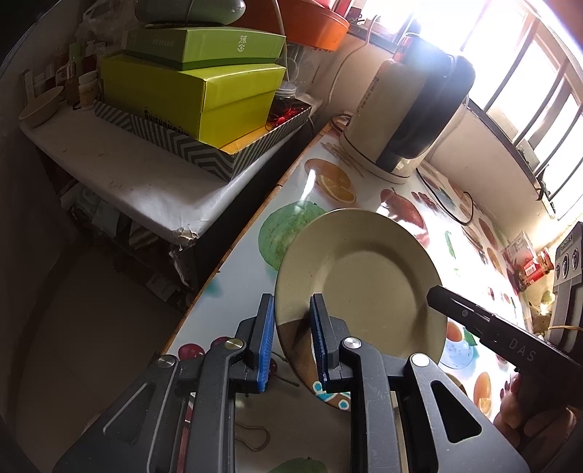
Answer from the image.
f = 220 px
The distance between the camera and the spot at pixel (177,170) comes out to 21.3 cm.
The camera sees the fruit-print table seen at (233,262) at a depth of 17.6 cm.
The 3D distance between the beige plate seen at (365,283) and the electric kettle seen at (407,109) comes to 24.4 cm.
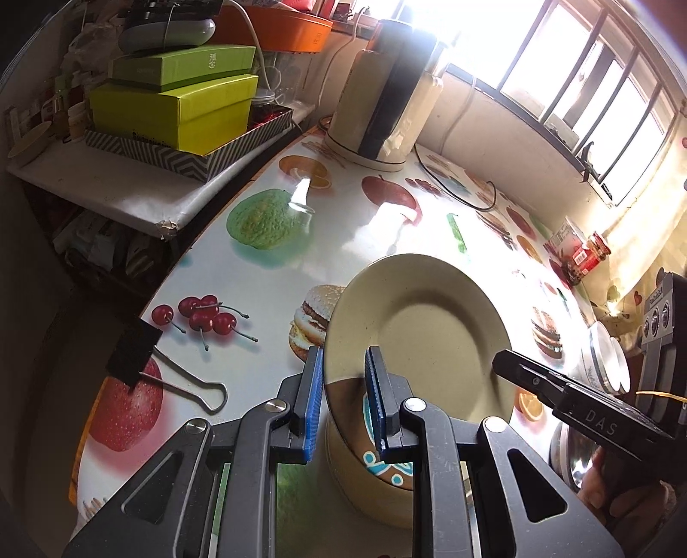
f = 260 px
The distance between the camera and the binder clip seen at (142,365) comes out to 14.0 cm.
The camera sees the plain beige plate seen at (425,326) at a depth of 15.3 cm.
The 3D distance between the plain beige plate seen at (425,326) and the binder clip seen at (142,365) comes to 19.4 cm.
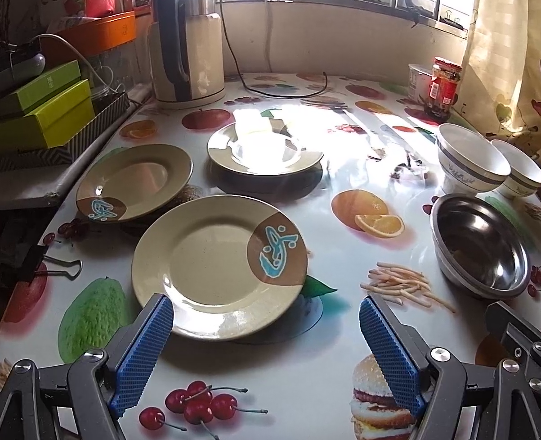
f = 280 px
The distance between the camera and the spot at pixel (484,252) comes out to 23.2 cm.
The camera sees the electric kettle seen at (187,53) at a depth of 40.1 cm.
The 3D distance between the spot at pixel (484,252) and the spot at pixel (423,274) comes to 9.1 cm.
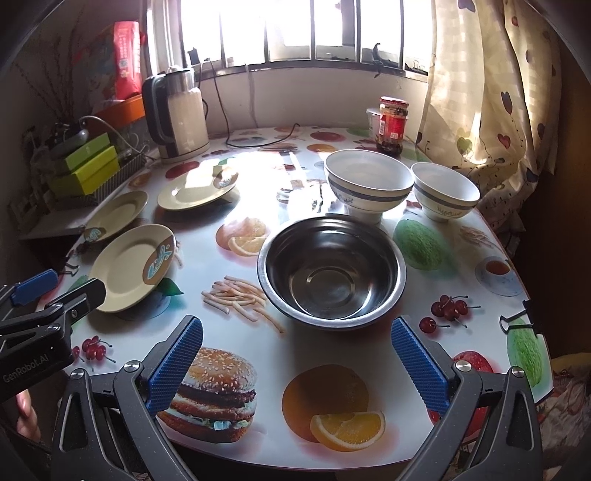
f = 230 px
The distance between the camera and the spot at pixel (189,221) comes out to 30.2 cm.
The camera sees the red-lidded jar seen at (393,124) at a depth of 41.0 cm.
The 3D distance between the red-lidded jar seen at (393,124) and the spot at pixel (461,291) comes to 38.8 cm.
